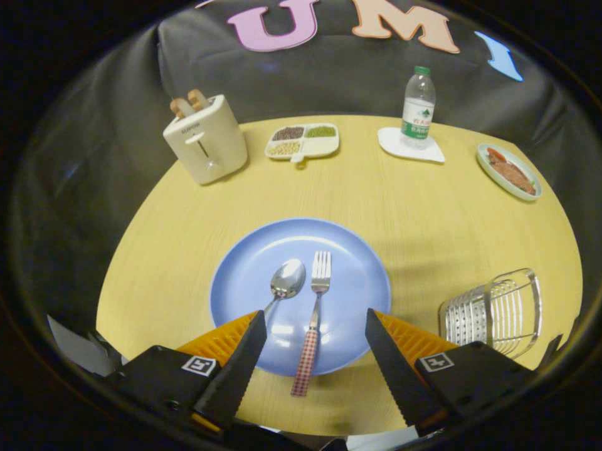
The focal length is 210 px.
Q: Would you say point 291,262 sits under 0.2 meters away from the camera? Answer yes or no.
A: no
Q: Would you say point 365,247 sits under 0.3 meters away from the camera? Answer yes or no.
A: yes
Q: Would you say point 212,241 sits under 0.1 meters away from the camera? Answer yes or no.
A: no
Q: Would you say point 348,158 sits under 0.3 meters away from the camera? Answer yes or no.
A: no
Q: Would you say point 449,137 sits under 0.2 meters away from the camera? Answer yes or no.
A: no
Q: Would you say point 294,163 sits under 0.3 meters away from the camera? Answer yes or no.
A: no
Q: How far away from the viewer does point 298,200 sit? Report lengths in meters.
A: 0.328 meters
